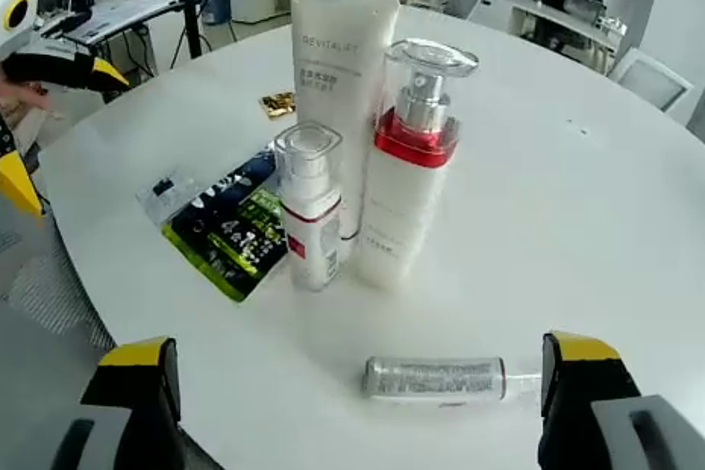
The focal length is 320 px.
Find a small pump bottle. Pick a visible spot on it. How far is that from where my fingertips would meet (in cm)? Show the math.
Where the fingertips would meet: pixel (387, 330), depth ≈ 12.8 cm
Small pump bottle: pixel (307, 153), depth ≈ 14.4 cm
Ahead = object depth - fingertip depth = 14.4 - 12.8 = 1.6 cm
Right of the fingertips ≈ -3.6 cm
Down from the fingertips ≈ -7.6 cm
Distance = √(ahead² + right² + down²) = √(1.6² + (-3.6)² + (-7.6)²) = 8.6 cm
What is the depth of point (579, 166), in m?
0.363
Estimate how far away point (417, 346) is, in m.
0.197
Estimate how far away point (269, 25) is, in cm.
306.3
